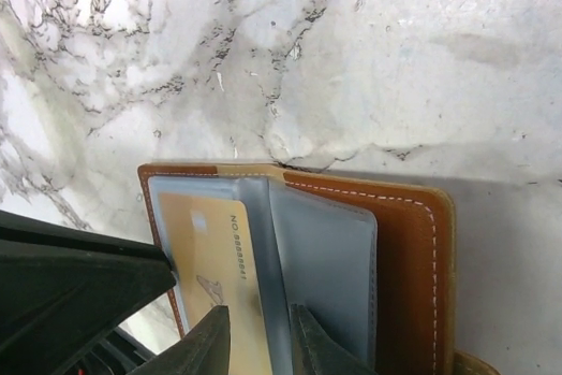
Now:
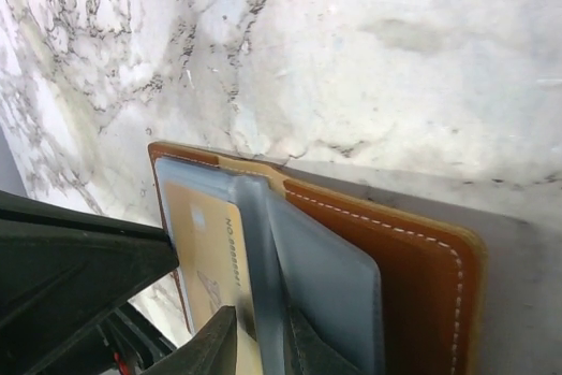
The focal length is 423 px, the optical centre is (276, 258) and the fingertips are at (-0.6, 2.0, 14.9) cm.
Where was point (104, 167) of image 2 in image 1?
[90, 171]
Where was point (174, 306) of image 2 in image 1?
[164, 315]
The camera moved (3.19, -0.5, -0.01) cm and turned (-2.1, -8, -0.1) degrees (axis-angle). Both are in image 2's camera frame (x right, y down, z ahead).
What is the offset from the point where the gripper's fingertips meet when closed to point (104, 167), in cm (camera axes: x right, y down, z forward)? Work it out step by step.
In image 1: (90, 171)
Lens distortion: small
Without the rotation = (90, 171) rotated by (2.1, 8, 0.1) degrees = (156, 159)
Parallax in x = 156 - 104 = 52 px
Pixels from centre = 156 - 276 = -120 px
Depth = (focal length * move right - pixels from centre * move ahead) / parallax = (423 * 3.19 - (-120) * (-0.01)) / 52 = (1349.37 - 1.2) / 52 = 1348.17 / 52 = 25.9 cm
Right of the camera = (x - centre x) * depth / focal length = (104 - 276) * 25.9 / 423 = -10.5 cm
Down from the camera = (y - centre y) * depth / focal length = (167 - 258) * 25.9 / 423 = -5.6 cm
From the fingertips = (right, down, depth) - fingertips = (-10.5, -5.6, 25.9) - (-0.6, 2.0, 14.9) = (-9.9, -7.6, 11.0) cm
Between the fingers? no
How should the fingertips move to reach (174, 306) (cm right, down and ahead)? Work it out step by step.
In image 1: (164, 315)
Lens distortion: small
Without the rotation = (164, 315) rotated by (2.1, 8, 0.1) degrees = (226, 298)
Parallax in x = 226 - 174 = 52 px
Pixels from centre = 226 - 276 = -50 px
Depth = (focal length * move right - pixels from centre * move ahead) / parallax = (423 * 3.19 - (-50) * (-0.01)) / 52 = (1349.37 - 0.5) / 52 = 1348.87 / 52 = 25.9 cm
Right of the camera = (x - centre x) * depth / focal length = (174 - 276) * 25.9 / 423 = -6.2 cm
Down from the camera = (y - centre y) * depth / focal length = (306 - 258) * 25.9 / 423 = 2.9 cm
From the fingertips = (right, down, depth) - fingertips = (-6.2, 2.9, 25.9) - (-0.6, 2.0, 14.9) = (-5.6, 0.9, 11.0) cm
Between the fingers? no
